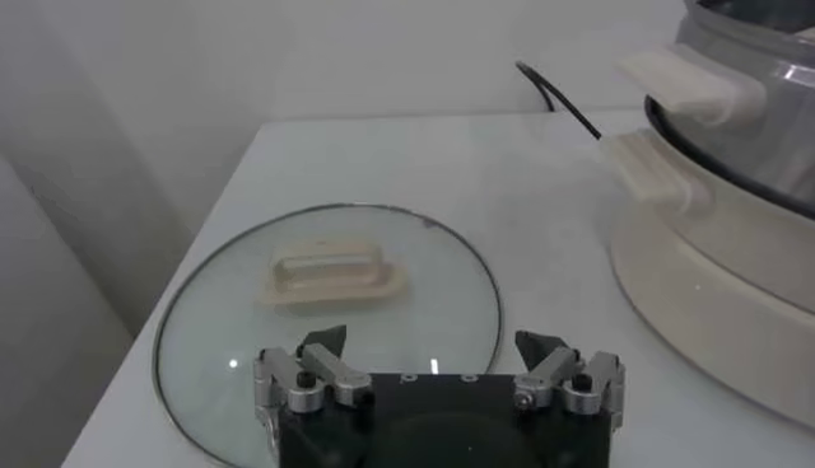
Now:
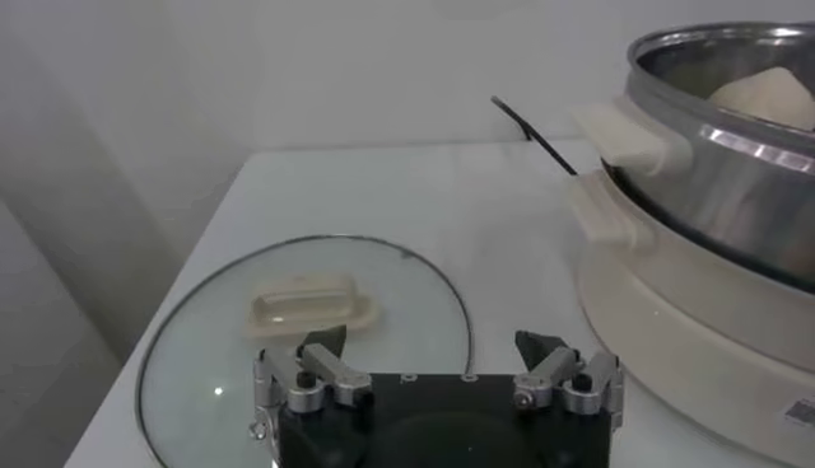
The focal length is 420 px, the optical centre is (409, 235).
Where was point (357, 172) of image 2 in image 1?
[374, 141]
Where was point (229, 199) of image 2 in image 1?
[243, 167]
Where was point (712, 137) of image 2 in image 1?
[788, 77]
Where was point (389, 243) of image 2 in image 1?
[410, 212]
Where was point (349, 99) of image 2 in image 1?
[366, 65]
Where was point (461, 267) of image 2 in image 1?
[487, 237]
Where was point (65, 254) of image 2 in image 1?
[76, 228]
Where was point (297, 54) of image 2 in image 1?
[312, 16]
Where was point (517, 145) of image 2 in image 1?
[540, 116]
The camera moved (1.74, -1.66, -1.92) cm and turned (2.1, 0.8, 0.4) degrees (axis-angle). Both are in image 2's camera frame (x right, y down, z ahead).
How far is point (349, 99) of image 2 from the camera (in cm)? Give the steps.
Same point in image 1: (366, 65)
Lens distortion: small
Corrected for the turn = (366, 65) rotated by (-2.1, -0.8, -0.4) degrees = (360, 83)
Parallax in y = 83 − 99 = -16 px
Pixels from centre = 83 − 235 = -152 px
Depth = (focal length × move down − pixels from centre × move ahead) ÷ parallax = (420 × (-1.66) − (-152) × (-1.92)) ÷ (-16) = (-697.2 − 291.84) ÷ (-16) = -989.04 ÷ (-16) = 61.8 cm
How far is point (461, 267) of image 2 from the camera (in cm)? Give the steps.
Same point in image 1: (487, 237)
Lens distortion: small
Corrected for the turn = (487, 237) rotated by (-2.1, -0.8, -0.4) degrees = (481, 252)
Parallax in x = 481 − 461 = 20 px
Pixels from centre = 481 − 409 = 72 px
Depth = (focal length × move right − pixels from centre × move ahead) ÷ parallax = (420 × 1.74 − 72 × (-1.92)) ÷ 20 = (730.8 − (-138.24)) ÷ 20 = 869.04 ÷ 20 = 43.5 cm
